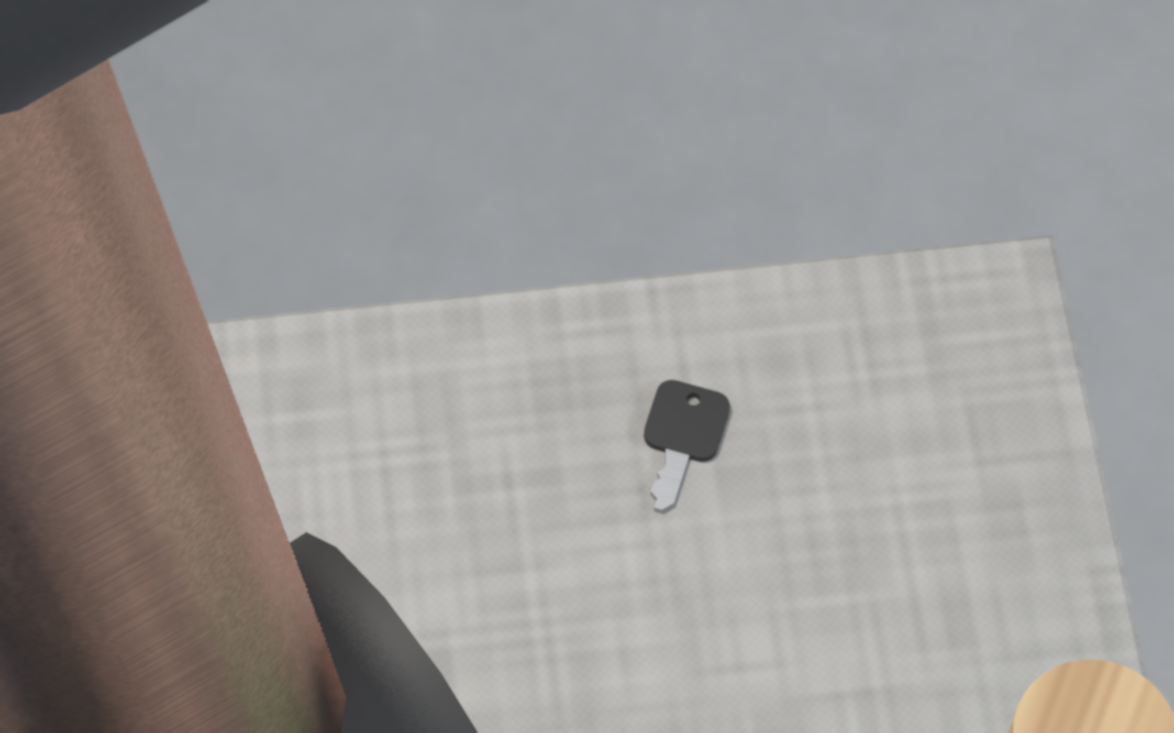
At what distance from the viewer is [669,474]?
0.966 meters

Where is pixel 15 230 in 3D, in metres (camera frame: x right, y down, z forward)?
(-0.101, -0.024, 0.600)

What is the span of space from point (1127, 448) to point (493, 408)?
39.48 inches

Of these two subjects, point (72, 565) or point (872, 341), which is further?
point (872, 341)

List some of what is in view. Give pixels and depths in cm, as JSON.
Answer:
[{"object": "key", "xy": [682, 432], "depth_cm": 97.2}]

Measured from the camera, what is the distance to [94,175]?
0.611 m

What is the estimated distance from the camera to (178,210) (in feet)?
6.510

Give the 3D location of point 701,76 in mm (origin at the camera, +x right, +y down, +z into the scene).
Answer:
(68, -173, 2031)

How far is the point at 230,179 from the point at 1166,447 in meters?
0.563

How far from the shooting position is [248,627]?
2.307 feet

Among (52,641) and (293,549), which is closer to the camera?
(52,641)

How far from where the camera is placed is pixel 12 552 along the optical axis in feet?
2.150

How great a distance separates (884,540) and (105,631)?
1.107 ft

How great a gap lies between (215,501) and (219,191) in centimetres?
132.6

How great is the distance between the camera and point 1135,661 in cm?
94.6

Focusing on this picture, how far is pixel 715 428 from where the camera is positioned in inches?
38.30

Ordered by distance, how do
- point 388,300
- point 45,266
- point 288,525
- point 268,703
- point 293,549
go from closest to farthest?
point 45,266
point 268,703
point 293,549
point 288,525
point 388,300

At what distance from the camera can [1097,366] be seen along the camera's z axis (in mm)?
1947
